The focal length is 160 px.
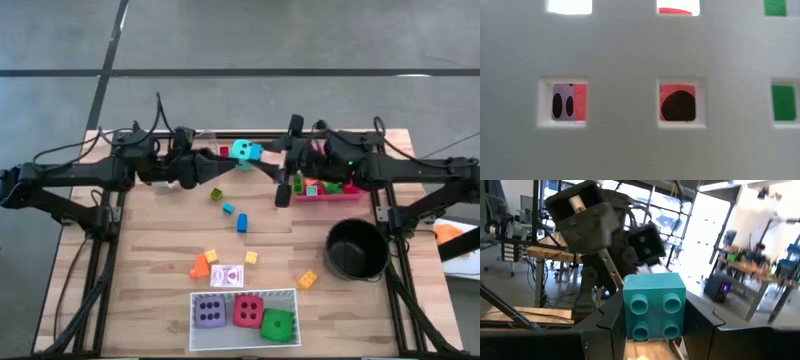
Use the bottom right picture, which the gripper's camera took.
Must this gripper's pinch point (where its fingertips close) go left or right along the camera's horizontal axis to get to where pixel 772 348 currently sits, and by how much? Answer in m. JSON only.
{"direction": "right", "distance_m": 0.020}

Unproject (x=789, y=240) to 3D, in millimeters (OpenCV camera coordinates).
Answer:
(3311, -636, 3533)

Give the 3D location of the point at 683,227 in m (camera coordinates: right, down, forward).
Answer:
(1.307, -1.230, 4.756)

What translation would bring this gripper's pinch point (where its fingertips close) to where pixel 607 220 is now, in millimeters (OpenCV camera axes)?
(-42, -67, 53)

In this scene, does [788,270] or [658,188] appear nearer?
[788,270]

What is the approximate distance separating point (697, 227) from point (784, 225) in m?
1.966

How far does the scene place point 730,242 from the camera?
14.690 ft

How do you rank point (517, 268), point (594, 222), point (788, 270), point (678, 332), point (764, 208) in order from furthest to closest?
1. point (764, 208)
2. point (788, 270)
3. point (517, 268)
4. point (594, 222)
5. point (678, 332)

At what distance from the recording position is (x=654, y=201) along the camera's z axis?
4466mm

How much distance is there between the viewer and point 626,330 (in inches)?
3.50

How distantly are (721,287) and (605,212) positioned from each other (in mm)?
3731

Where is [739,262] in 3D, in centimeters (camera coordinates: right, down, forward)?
(222.9, -14.4, 359.1)

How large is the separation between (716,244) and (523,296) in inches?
185.71

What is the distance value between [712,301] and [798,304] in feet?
7.434

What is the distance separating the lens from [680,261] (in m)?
4.932

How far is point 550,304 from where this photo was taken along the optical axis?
6.403 ft

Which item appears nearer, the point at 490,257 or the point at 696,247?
the point at 490,257

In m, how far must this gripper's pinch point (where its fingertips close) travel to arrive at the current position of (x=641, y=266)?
0.119

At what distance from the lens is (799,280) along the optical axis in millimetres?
2978

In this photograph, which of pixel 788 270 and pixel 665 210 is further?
pixel 665 210

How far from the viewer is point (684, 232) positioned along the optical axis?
187.51 inches

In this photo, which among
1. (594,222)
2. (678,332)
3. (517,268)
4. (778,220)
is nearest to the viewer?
(678,332)

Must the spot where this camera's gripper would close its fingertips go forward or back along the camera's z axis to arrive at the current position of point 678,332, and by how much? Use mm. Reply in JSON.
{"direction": "back", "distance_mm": 25}

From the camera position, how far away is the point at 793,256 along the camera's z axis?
10.288ft

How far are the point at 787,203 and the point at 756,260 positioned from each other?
1.562 m

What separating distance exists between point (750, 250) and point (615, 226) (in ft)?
15.405

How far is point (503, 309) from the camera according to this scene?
49.9 cm
